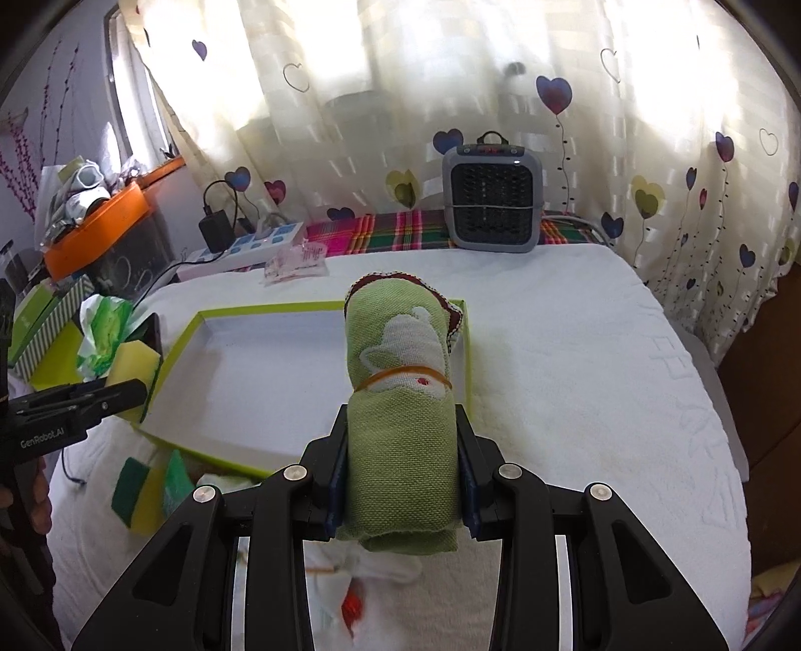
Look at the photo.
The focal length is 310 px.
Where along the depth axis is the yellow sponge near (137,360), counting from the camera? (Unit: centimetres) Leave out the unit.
16.7

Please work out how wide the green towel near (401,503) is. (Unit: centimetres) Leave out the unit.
3.6

